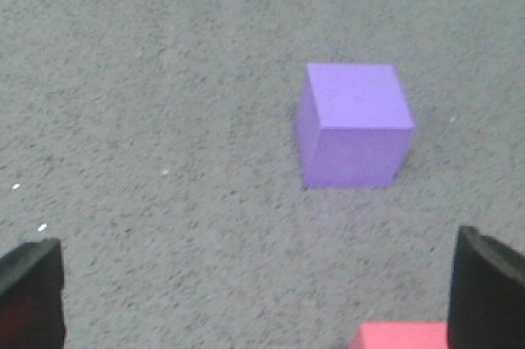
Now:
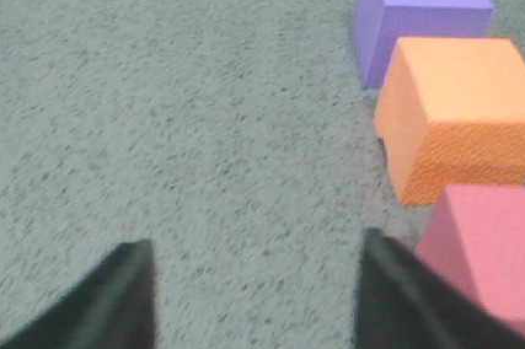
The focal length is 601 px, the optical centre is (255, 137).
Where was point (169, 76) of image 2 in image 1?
[128, 182]
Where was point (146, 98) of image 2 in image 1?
[107, 208]
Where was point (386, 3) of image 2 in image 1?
[322, 124]
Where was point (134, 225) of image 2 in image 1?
[95, 347]
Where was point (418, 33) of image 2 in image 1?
[350, 149]
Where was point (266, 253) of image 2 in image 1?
out of view
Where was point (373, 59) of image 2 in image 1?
[311, 168]
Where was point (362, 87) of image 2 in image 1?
[302, 188]
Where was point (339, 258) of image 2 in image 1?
out of view
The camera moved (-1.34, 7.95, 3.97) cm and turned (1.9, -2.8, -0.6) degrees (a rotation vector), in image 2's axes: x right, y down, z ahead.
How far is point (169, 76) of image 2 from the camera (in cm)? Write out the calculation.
In image 1: (128, 182)
Lens distortion: small
With the camera's turn undone = (128, 182) rotated by (-1.9, 2.8, 0.6) degrees = (157, 200)
Parallax in y = 200 - 76 = 124 px
Pixels from centre = 200 - 137 = 63 px
Depth = (focal length * move down - pixels from centre * move ahead) / parallax = (601 * 7.95 - 63 * 3.97) / 124 = (4777.95 - 250.11) / 124 = 4527.84 / 124 = 36.5 cm
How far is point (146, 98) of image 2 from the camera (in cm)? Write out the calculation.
In image 1: (107, 208)
Lens distortion: small
With the camera's turn undone = (107, 208) rotated by (-1.9, 2.8, 0.6) degrees = (136, 226)
Parallax in y = 226 - 98 = 128 px
Pixels from centre = 226 - 137 = 89 px
Depth = (focal length * move down - pixels from centre * move ahead) / parallax = (601 * 7.95 - 89 * 3.97) / 128 = (4777.95 - 353.33) / 128 = 4424.62 / 128 = 34.6 cm
